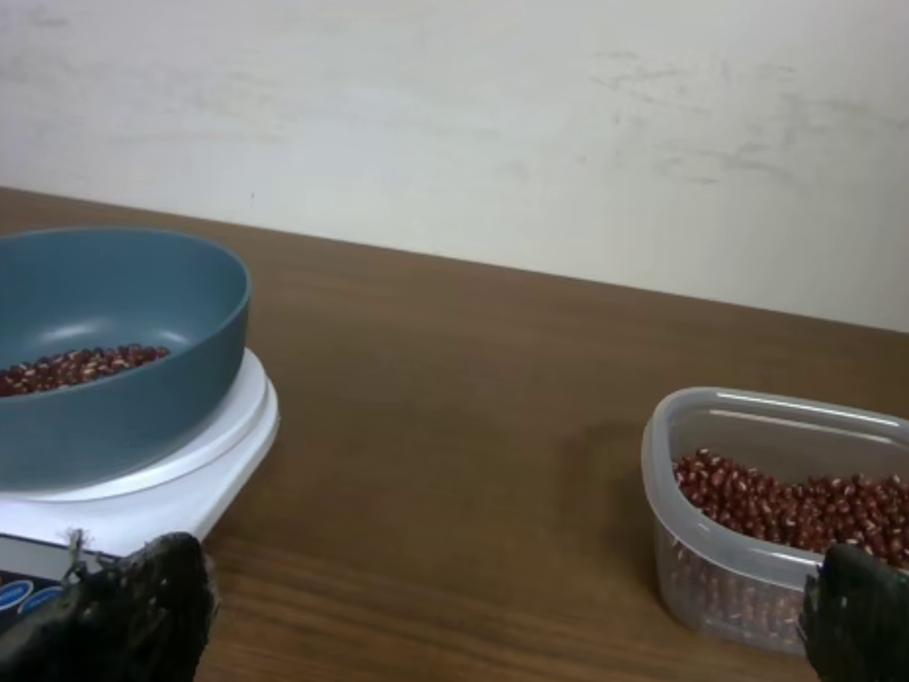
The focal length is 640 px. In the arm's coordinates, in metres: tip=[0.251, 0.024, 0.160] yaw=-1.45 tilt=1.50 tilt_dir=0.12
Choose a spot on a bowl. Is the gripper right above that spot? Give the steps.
Bowl: pixel (16, 299)
Where the gripper would land: below the image
Error right in the image: about -0.264 m
Error up in the image: about 0.237 m
Image right, in the arm's axes = (cos(yaw), sin(yaw)) = (cos(-1.45), sin(-1.45)) = (0.121, -0.993)
Image up, in the arm's axes = (-sin(yaw), cos(yaw)) = (0.993, 0.121)
Move = error right * image right + error up * image up = -0.264 * (0.121, -0.993) + 0.237 * (0.993, 0.121) = (0.203, 0.291) m
New position = tip + move = (0.251, 0.024) + (0.203, 0.291) = (0.454, 0.315) m
Length of the move = sqrt(0.203^2 + 0.291^2) = 0.355 m
Lined up (within 0.02 m)? 0.355 >= 0.02, so no
